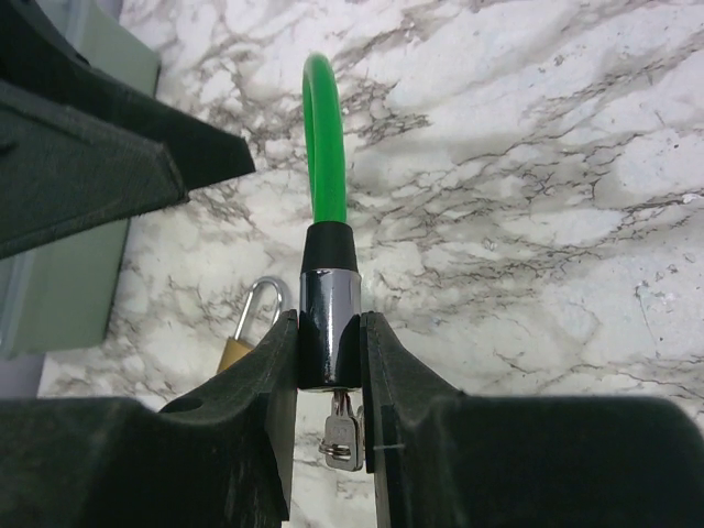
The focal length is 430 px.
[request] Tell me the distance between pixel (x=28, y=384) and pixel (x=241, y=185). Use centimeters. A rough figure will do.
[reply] About 50 cm apart.
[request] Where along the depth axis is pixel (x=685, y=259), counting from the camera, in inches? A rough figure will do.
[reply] Looks like 10 in.
